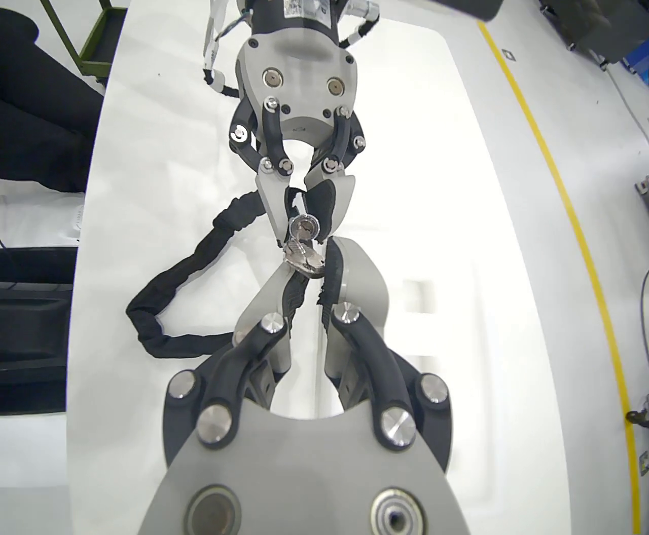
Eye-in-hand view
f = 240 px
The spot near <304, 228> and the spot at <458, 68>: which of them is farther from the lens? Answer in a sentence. Ranking the spot near <304, 228> and the spot at <458, 68> by depth, the farther comes out as the spot at <458, 68>.
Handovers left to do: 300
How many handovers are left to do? 300 handovers
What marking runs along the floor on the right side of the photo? A long yellow line runs along the grey floor.
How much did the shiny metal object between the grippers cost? The photo can't show what the shiny metal object cost.
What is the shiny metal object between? The fingers of two robot grippers
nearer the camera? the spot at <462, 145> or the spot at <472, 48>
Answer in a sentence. Between the spot at <462, 145> and the spot at <472, 48>, the one closer to the camera is the spot at <462, 145>.
